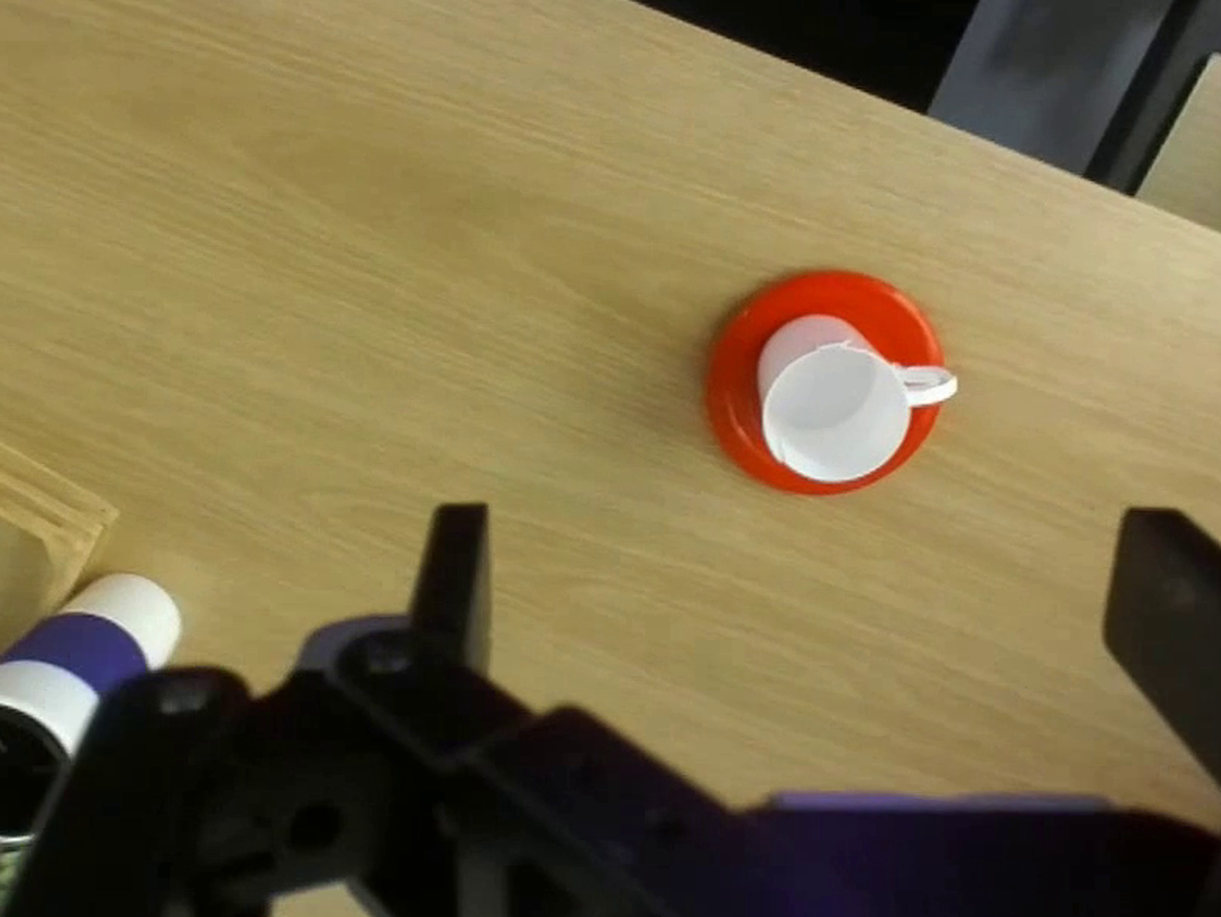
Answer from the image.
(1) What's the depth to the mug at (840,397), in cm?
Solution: About 59 centimetres.
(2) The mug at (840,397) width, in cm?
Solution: About 8 centimetres.
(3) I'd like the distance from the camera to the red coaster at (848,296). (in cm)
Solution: About 64 centimetres.
